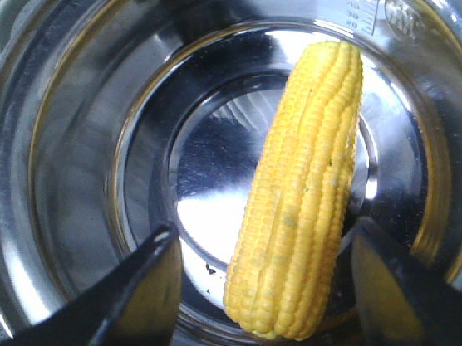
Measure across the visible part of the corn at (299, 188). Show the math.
Actual span ≈ 4.8 cm
Opposite edges: (253, 179), (347, 198)
Span in the image = √((347 − 253)² + (198 − 179)²) = 96 px
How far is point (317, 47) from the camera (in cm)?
22.2
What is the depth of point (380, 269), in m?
0.091
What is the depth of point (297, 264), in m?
0.182
